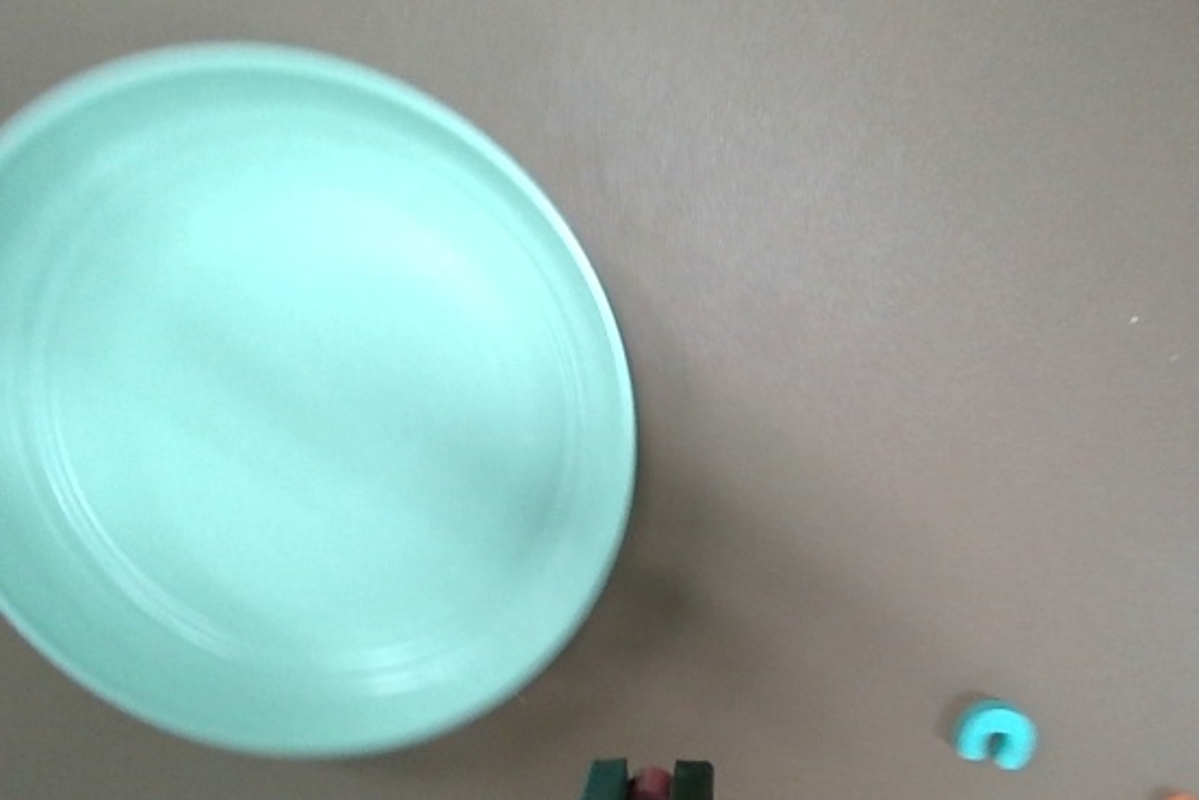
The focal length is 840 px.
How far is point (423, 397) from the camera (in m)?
0.255
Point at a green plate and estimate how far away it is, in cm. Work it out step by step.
Location: (280, 400)
Edges: (318, 55), (318, 757)
Span in the image = 757 - 55 = 702 px
Actual span ≈ 19.8 cm
Distance = focal length · actual span / span in the image = 840 · 19.8 / 702 = 23.7 cm
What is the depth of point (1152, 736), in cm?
29.7
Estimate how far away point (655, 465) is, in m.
0.268
